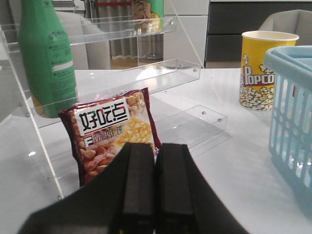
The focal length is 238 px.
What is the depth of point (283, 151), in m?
0.38
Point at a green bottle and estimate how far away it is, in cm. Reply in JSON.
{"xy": [46, 58], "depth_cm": 31.5}
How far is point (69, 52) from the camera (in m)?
0.34
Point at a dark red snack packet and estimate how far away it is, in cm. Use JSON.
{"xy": [112, 131], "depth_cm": 35.0}
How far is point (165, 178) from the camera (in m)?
0.09
